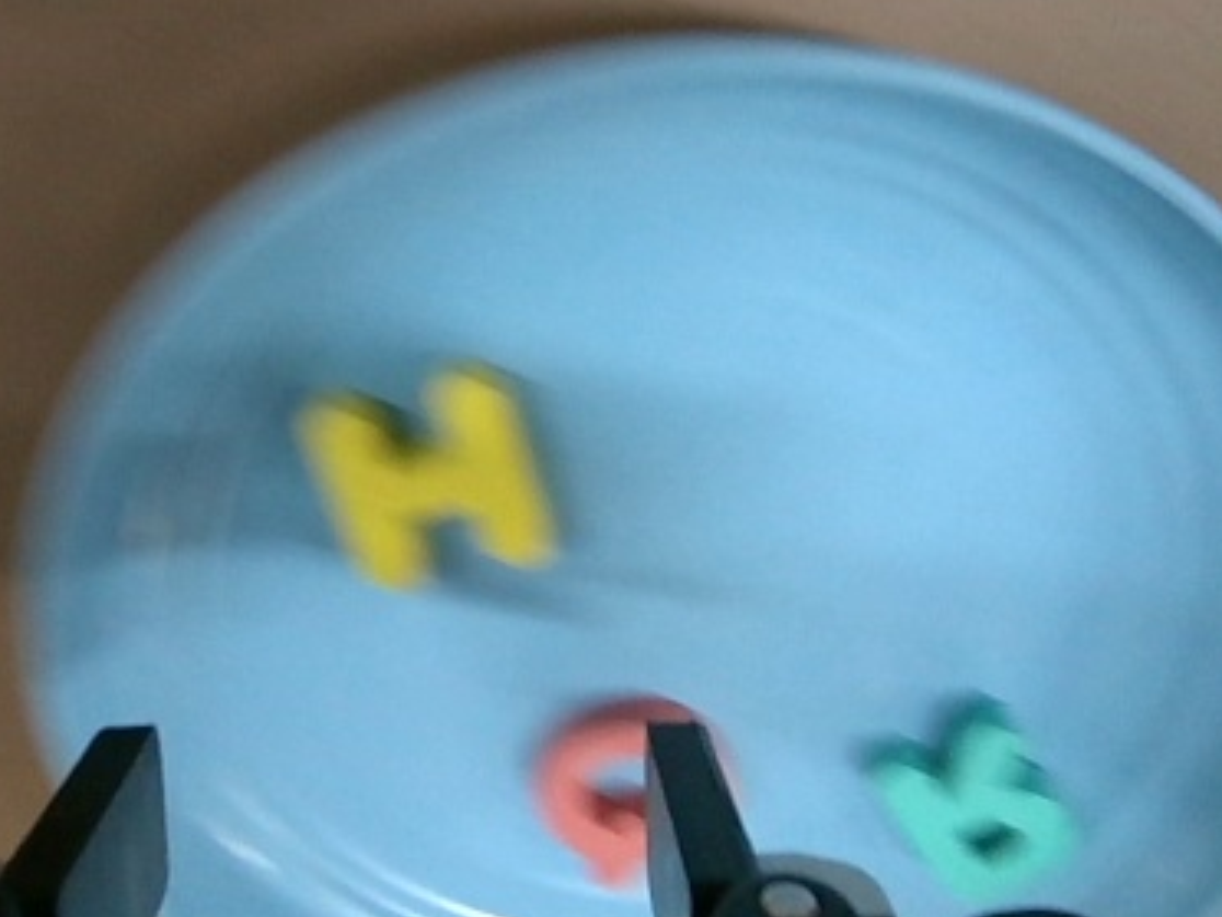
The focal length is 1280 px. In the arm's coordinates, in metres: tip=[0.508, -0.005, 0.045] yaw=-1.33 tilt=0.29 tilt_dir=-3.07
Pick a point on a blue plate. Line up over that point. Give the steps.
Blue plate: pixel (927, 422)
Spot straight below the gripper: (430, 576)
Gap right in the image ≈ 0.076 m
Gap up in the image ≈ 0.028 m
Image right, in the arm's axes = (cos(yaw), sin(yaw)) = (cos(-1.33), sin(-1.33)) = (0.238, -0.971)
Image up, in the arm's axes = (-sin(yaw), cos(yaw)) = (0.971, 0.238)
Move = gap right × image right + gap up × image up = 0.076 × (0.238, -0.971) + 0.028 × (0.971, 0.238) = (0.045, -0.067) m
Goal = tip + move = (0.508, -0.005) + (0.045, -0.067) = (0.553, -0.072) m
Length of the move = √(0.045² + (-0.067)²) = 0.081 m
Already lined up (within 0.02 m)? 0.081 ≥ 0.02, so no
